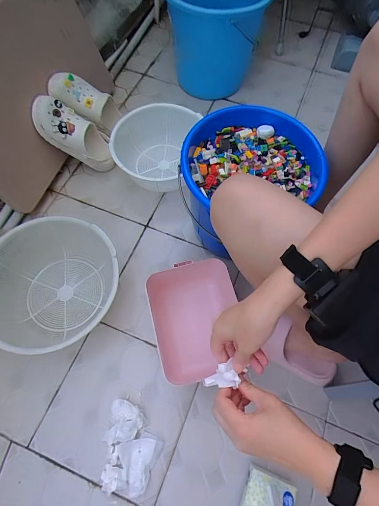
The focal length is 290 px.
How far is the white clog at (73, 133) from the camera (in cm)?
85.6
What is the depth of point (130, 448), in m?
0.605
